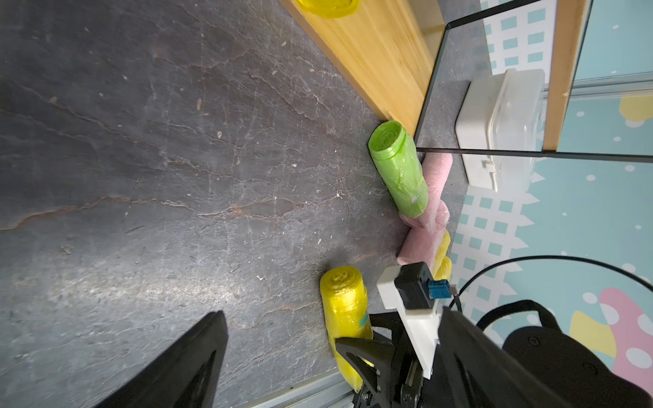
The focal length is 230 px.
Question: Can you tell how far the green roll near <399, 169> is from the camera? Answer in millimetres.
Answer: 278

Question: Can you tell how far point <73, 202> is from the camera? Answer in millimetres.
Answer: 121

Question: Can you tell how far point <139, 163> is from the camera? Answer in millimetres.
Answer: 138

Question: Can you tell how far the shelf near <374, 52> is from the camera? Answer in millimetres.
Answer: 258

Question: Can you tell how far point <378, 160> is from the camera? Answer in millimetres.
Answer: 279

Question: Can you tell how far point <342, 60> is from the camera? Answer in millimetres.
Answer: 228

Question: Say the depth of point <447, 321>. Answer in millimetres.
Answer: 86

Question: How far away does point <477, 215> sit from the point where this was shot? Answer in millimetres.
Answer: 689

